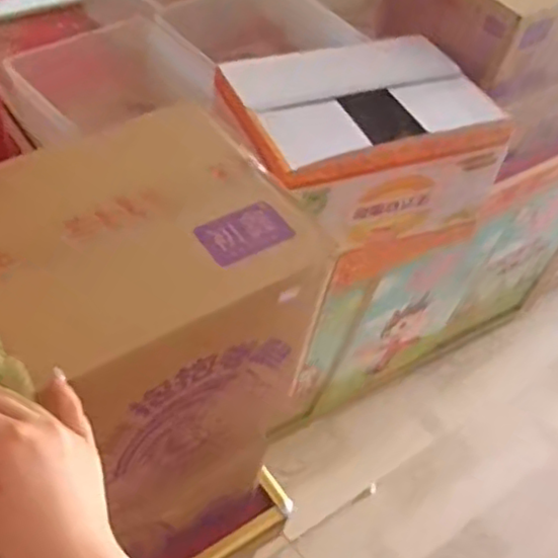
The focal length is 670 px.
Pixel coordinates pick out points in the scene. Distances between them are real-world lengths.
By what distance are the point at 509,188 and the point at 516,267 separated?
459 mm

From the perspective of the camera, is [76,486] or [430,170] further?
[430,170]

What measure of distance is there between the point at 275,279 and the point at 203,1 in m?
1.07

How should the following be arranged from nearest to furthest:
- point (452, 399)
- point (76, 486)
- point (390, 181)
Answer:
1. point (76, 486)
2. point (390, 181)
3. point (452, 399)

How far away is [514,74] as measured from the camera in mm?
1154

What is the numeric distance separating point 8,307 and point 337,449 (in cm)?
129.7

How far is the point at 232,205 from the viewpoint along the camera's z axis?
1.823ft

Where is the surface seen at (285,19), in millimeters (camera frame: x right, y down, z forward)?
(9, -546, 1482)

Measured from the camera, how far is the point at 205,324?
19.31 inches

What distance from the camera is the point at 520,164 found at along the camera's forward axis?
133.7 centimetres

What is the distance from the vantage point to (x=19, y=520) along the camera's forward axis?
33.5 centimetres

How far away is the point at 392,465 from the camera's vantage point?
1628 millimetres

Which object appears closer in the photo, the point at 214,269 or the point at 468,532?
the point at 214,269

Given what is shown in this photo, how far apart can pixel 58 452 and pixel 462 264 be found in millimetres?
1243

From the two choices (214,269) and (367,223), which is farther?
(367,223)

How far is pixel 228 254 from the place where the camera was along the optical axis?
52.2cm

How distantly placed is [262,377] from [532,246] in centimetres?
124.9

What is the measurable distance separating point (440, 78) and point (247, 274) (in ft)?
2.33

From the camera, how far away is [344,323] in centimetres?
133.2

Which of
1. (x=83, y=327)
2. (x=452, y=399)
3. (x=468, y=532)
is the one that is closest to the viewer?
(x=83, y=327)

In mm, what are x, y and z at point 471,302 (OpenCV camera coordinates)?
(483, 63, 1741)

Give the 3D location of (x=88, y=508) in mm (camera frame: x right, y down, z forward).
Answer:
(-105, 127, 353)

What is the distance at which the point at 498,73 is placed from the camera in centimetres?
113.0
